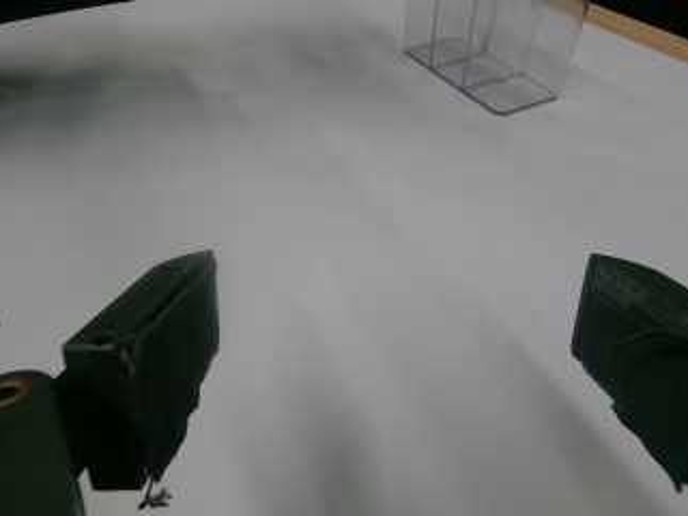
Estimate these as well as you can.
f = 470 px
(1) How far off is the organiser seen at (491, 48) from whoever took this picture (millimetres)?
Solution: Somewhere near 306 mm.
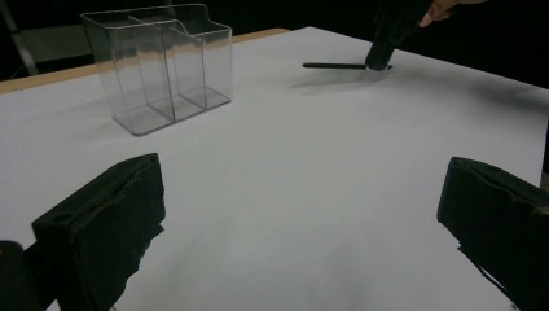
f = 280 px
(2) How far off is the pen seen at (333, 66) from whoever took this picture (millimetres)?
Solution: Somewhere near 437 mm.
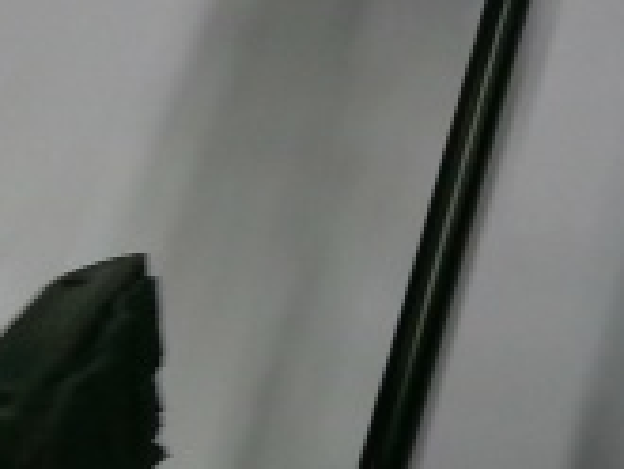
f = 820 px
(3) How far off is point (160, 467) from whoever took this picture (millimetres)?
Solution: Somewhere near 193 mm.
